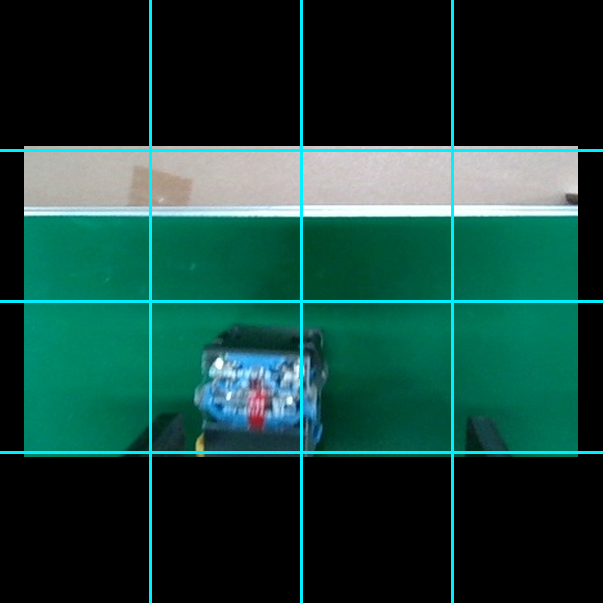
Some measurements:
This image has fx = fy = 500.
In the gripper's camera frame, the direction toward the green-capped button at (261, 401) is up.
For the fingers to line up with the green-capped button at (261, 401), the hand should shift 1.8 cm left.
